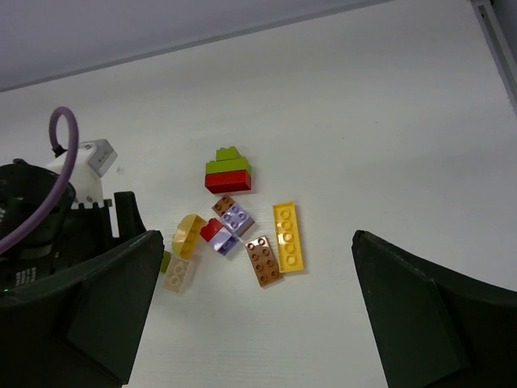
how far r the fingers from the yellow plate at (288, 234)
~292 millimeters.

